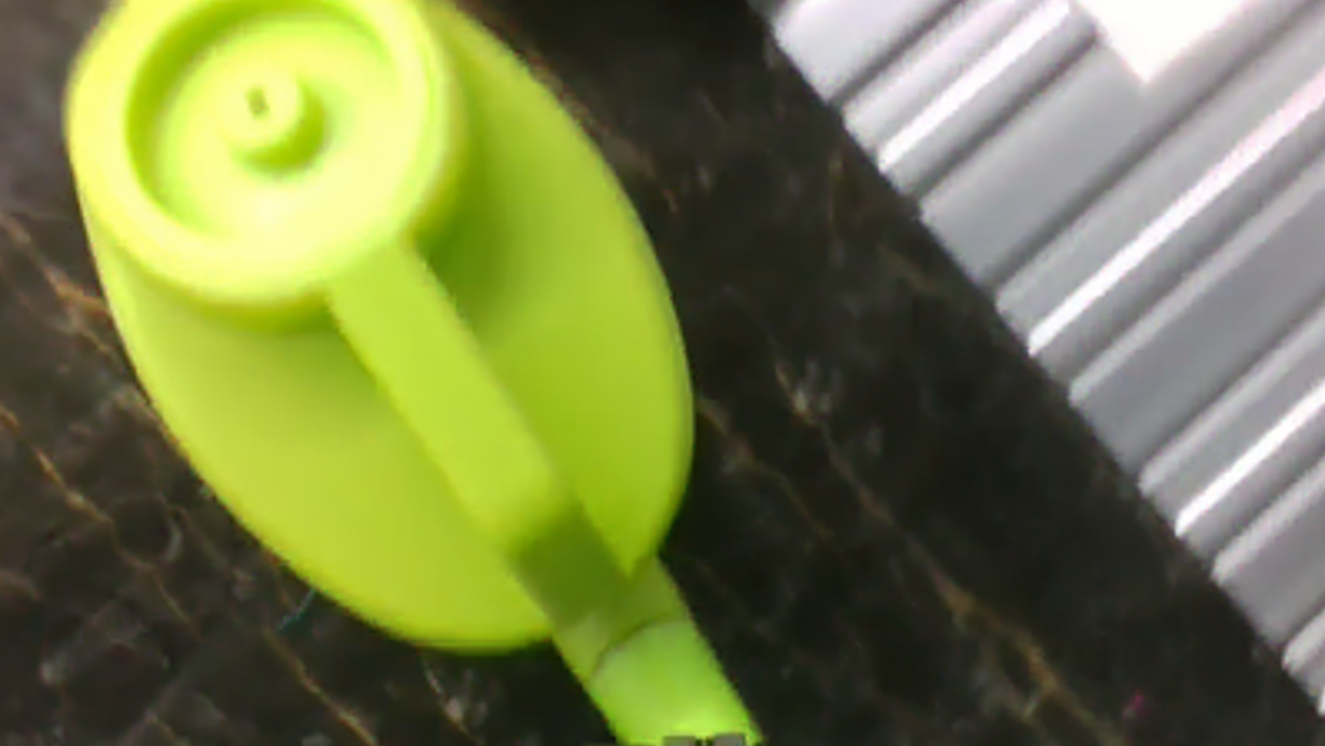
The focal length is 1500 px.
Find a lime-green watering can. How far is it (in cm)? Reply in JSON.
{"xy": [377, 264], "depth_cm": 30.1}
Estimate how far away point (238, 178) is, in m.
0.313
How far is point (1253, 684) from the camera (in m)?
0.515
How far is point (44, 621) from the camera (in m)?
0.457
